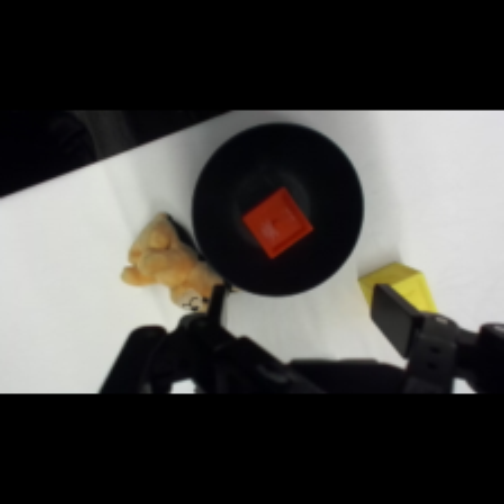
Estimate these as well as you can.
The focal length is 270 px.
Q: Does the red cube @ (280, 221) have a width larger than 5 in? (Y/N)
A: N
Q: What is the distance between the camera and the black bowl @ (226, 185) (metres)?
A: That's 0.32 m.
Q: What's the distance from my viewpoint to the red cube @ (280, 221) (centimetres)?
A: Roughly 33 cm from the viewpoint.
